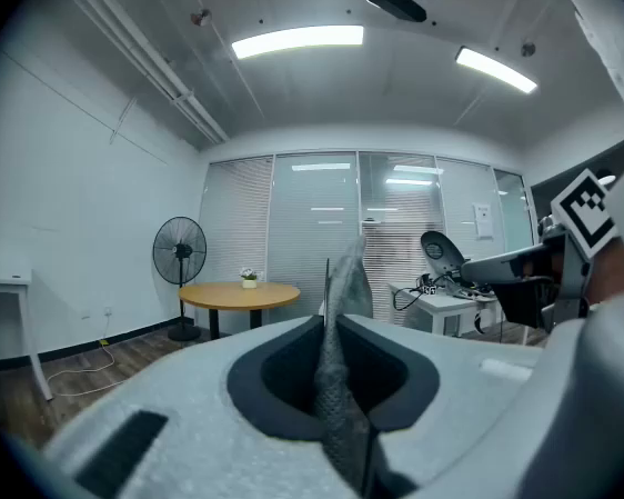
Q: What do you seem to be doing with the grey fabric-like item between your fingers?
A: Holding or lifting it
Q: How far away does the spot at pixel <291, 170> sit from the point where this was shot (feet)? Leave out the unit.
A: 7
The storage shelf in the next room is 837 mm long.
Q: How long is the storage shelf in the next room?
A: 837 mm
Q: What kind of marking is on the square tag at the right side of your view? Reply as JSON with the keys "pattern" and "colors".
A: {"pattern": "blocky square marker", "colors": ["black", "white"]}
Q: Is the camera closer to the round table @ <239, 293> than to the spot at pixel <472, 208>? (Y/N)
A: Y
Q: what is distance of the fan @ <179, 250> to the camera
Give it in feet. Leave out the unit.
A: 6
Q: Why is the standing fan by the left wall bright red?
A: The standing fan by the left wall is actually black, not red.
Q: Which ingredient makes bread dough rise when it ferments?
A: Yeast
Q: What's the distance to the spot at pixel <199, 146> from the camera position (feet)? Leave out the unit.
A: 7
